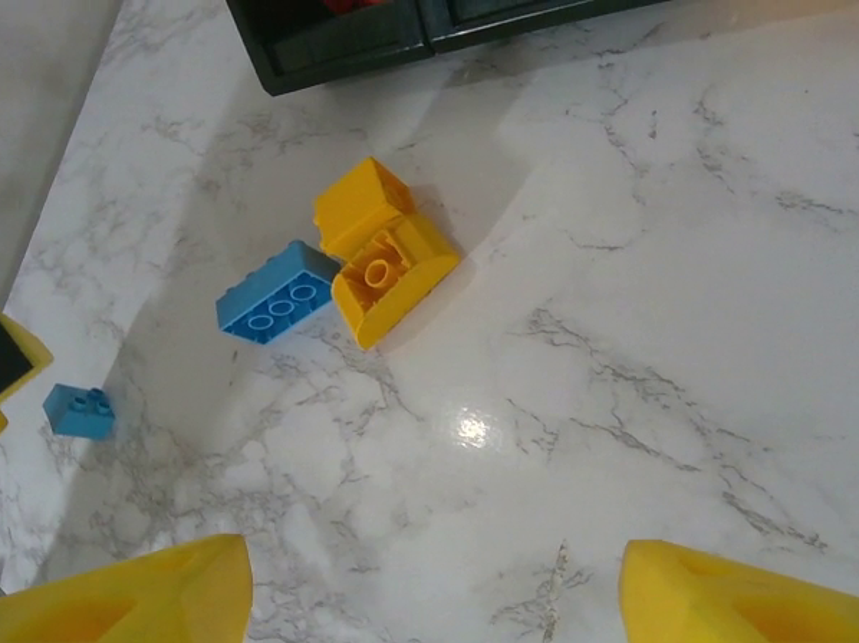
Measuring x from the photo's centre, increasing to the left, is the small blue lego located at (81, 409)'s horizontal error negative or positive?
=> positive
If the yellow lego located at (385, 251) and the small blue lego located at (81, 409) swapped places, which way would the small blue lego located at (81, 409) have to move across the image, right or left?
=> right
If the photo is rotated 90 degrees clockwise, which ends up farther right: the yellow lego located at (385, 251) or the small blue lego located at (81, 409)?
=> the yellow lego
